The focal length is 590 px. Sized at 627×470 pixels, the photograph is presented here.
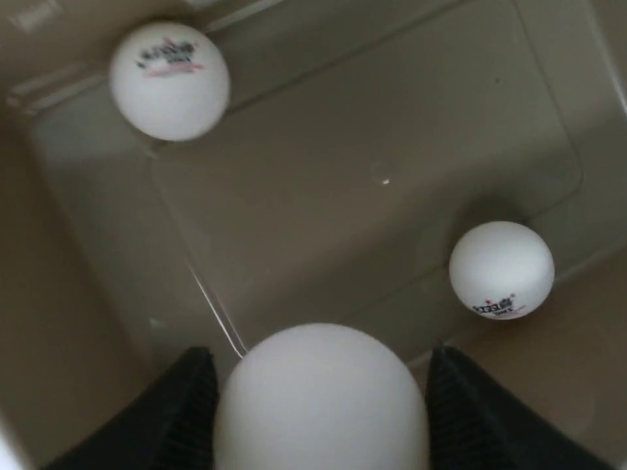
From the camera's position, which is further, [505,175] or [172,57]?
[505,175]

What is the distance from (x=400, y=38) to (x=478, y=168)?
6.5 centimetres

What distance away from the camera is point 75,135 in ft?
0.710

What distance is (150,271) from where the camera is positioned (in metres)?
0.224

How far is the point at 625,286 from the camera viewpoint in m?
0.262

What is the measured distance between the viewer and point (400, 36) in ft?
0.810

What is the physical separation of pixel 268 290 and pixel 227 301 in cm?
1.7

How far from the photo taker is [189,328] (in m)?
0.229

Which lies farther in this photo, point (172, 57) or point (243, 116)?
point (243, 116)

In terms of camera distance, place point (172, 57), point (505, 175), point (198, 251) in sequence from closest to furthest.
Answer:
point (172, 57)
point (198, 251)
point (505, 175)

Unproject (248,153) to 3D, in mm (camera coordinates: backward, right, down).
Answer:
(-232, -26, -32)

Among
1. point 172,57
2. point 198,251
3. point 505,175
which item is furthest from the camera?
point 505,175

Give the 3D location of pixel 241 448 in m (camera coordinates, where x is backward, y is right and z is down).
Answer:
(-0.096, -0.012, 0.035)

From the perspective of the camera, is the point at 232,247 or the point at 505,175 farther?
the point at 505,175

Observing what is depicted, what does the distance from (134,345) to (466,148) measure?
0.522ft

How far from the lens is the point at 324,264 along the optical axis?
0.791ft

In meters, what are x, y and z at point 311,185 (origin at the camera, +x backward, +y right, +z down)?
(-0.239, -0.001, -0.020)

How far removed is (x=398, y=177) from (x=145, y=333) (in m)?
0.120

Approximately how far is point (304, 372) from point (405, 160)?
16.4 cm

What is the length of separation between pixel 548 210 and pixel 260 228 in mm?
132

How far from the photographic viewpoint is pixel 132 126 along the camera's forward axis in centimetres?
22.1

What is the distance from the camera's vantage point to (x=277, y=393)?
0.099 metres

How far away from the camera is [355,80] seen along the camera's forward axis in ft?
0.796
